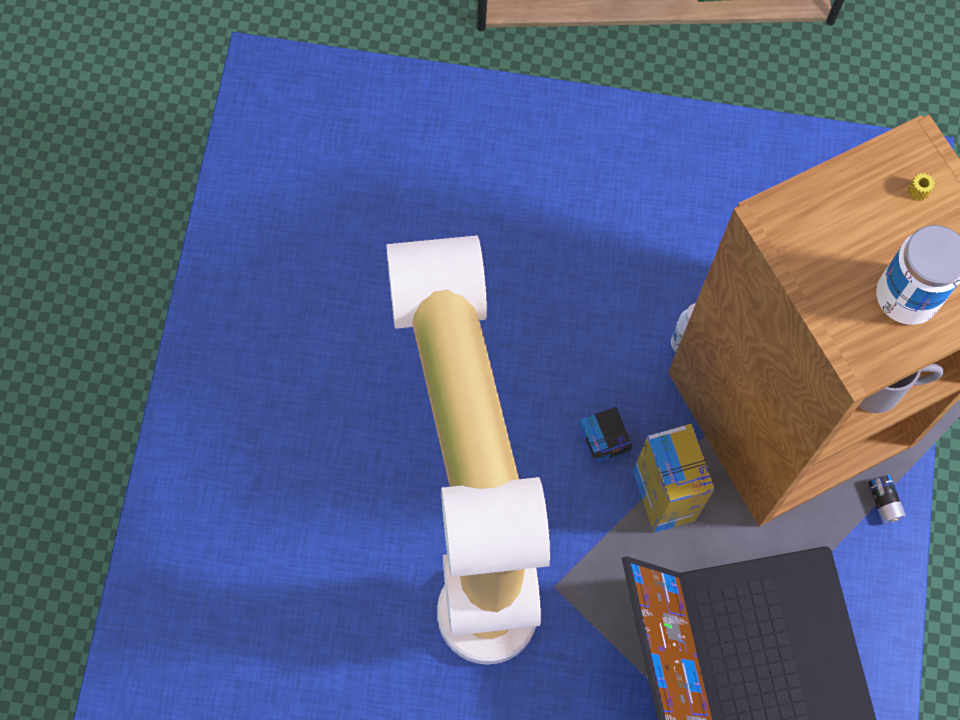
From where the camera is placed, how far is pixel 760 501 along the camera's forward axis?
2.27m

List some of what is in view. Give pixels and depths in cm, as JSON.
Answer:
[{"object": "battery", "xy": [886, 499], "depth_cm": 231.2}]

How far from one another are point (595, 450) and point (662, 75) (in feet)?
4.45

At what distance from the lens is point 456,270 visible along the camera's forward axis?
6.583 feet

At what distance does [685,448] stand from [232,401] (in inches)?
25.65

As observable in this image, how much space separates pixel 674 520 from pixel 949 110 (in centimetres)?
155.5

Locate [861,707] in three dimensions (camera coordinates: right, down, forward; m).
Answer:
(0.512, 0.466, 2.234)

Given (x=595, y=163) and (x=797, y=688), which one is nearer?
(x=797, y=688)

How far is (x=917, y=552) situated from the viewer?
7.615 ft

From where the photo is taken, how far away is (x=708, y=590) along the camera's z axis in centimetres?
228.2

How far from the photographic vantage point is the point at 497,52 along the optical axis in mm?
3471

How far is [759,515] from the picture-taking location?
2.30 m

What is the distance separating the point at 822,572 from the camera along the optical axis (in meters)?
2.29

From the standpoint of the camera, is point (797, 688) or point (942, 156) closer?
point (942, 156)

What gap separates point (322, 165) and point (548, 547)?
86.0 centimetres

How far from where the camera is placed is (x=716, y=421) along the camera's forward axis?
2.29 meters

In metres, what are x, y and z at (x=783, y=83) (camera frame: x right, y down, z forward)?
(0.631, -0.575, 3.464)

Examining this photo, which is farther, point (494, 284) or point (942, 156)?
point (494, 284)
